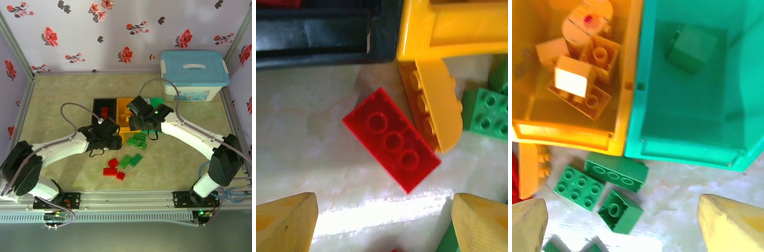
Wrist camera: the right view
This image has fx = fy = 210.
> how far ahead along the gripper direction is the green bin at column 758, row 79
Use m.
About 0.113 m along the axis.
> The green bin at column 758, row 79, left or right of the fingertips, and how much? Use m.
That's 0.124 m to the right.
